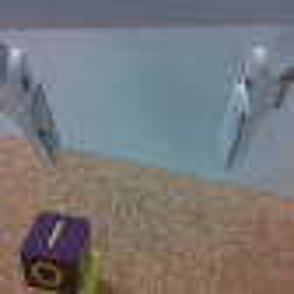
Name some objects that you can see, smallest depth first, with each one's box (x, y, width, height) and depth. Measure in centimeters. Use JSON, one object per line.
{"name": "purple cube", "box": [21, 214, 70, 80], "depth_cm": 22.1}
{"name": "yellow-green block", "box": [77, 252, 25, 42], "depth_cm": 24.4}

